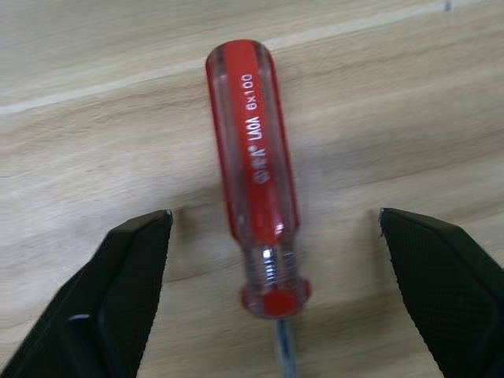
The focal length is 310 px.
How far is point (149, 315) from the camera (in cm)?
7.7
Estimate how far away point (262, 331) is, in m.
0.112
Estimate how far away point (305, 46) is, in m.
0.118
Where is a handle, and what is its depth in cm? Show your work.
Location: (254, 181)
Endpoints: (235, 41), (279, 317)
Span in pixels = √((279 - 235)² + (317 - 41)²) = 279 px
Physical span ≈ 8.9 cm
Distance = focal length · physical span / span in pixels = 310 · 8.9 / 279 = 9.9 cm
